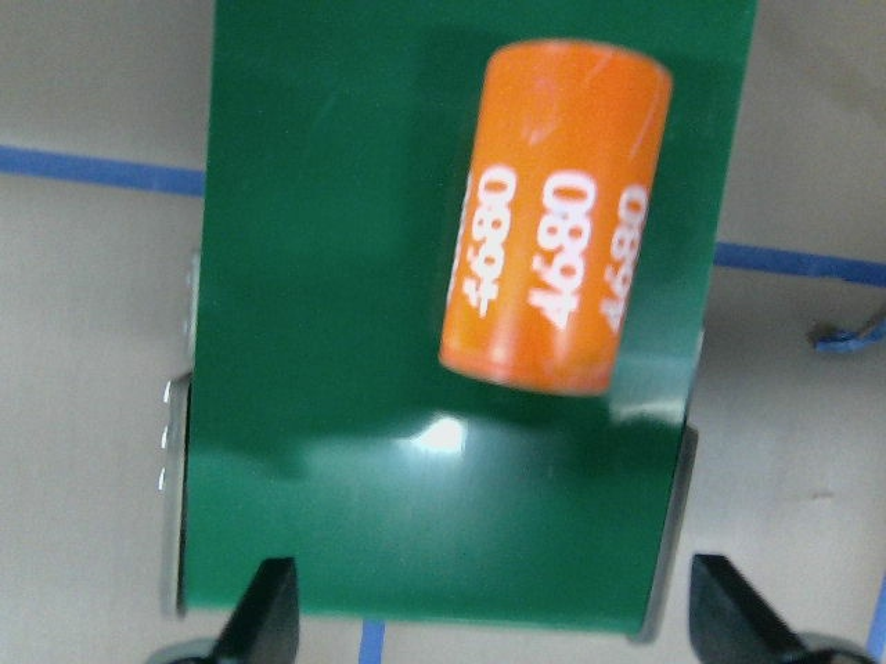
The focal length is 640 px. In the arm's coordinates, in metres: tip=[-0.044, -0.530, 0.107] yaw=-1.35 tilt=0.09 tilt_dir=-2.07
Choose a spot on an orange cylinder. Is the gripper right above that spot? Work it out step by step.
Orange cylinder: pixel (571, 125)
Where the gripper would land: (477, 498)
Error right in the picture: about 0.018 m
Error up in the picture: about 0.107 m
Picture right, in the arm's axes = (cos(yaw), sin(yaw)) = (cos(-1.35), sin(-1.35)) = (0.219, -0.976)
Picture up, in the arm's axes = (-sin(yaw), cos(yaw)) = (0.976, 0.219)
Move = error right * picture right + error up * picture up = 0.018 * (0.219, -0.976) + 0.107 * (0.976, 0.219) = (0.108, 0.006) m
New position = tip + move = (-0.044, -0.530) + (0.108, 0.006) = (0.064, -0.524) m
Length of the move = sqrt(0.108^2 + 0.006^2) = 0.108 m
Lined up (within 0.02 m)? 0.108 >= 0.02, so no
